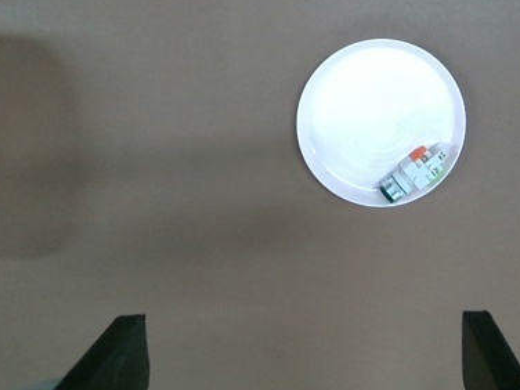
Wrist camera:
what sideways move puts the gripper in line with the pale plate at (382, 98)?
right: 62 mm

Tell me whether the pale plate is above or below the gripper axis in the wrist view, and how far.
up: 42 mm

